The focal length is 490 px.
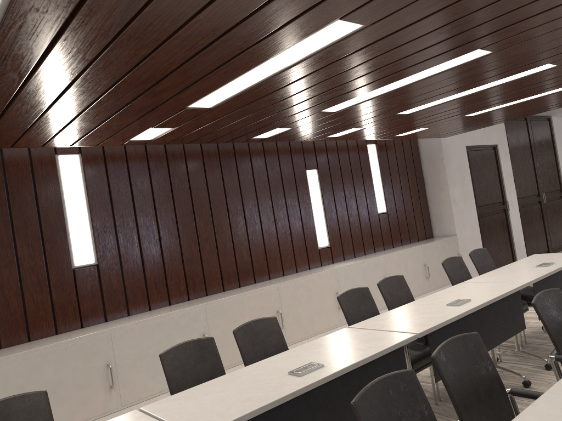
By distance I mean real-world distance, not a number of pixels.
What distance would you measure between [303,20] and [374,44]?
64cm

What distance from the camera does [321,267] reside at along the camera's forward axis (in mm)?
6318

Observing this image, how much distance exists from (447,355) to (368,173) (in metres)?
5.26

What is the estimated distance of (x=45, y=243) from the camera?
431 cm

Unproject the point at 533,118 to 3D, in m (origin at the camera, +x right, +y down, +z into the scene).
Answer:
(5.32, -1.94, 10.27)

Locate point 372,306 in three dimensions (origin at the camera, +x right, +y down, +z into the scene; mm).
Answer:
(752, 786, 4003)

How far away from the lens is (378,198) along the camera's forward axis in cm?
731

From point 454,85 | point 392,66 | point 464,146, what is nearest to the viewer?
point 392,66

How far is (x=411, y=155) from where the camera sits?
26.1 ft

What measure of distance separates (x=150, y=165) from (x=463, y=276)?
3398 millimetres

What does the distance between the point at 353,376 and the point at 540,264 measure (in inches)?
113

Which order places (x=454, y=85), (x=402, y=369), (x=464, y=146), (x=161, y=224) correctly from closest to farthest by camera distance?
1. (x=402, y=369)
2. (x=454, y=85)
3. (x=161, y=224)
4. (x=464, y=146)

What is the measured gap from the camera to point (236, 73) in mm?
2824

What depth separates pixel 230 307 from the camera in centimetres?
495

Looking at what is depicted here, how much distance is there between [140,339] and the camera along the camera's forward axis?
4324 mm

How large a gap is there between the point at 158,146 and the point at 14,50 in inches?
121

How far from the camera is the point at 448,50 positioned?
9.93 ft

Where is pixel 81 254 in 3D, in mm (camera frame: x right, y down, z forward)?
(-1846, 407, 4502)

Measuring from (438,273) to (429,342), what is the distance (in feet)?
15.0

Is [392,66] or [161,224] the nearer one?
[392,66]

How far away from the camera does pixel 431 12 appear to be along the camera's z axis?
2359mm

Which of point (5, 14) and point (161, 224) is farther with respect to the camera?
point (161, 224)

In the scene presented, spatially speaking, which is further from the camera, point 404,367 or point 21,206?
point 21,206
